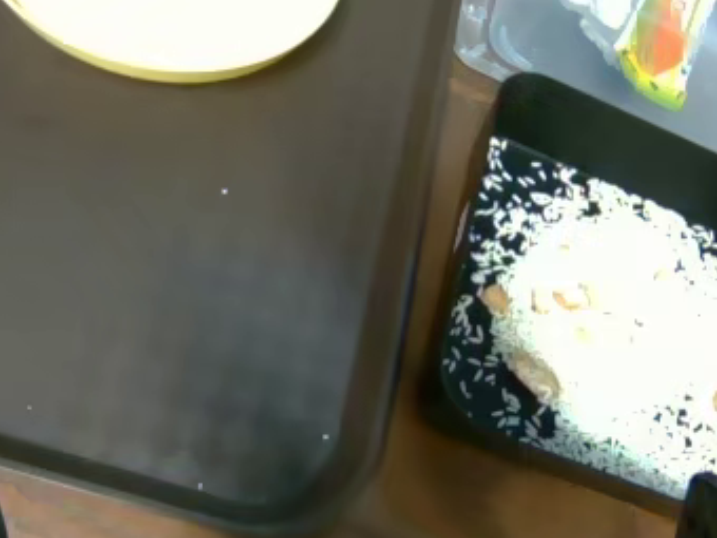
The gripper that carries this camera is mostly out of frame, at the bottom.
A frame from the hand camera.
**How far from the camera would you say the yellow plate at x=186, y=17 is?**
I'd say 340 mm.

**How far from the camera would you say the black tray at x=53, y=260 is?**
I'd say 276 mm.

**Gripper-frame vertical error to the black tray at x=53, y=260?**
The up/down offset of the black tray at x=53, y=260 from the tool axis, in the gripper frame, is 35 mm down.

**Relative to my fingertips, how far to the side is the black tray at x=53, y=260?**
My estimate is 112 mm to the left.

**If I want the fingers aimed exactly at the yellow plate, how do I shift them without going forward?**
72 mm to the left and 51 mm up, then it's aligned.

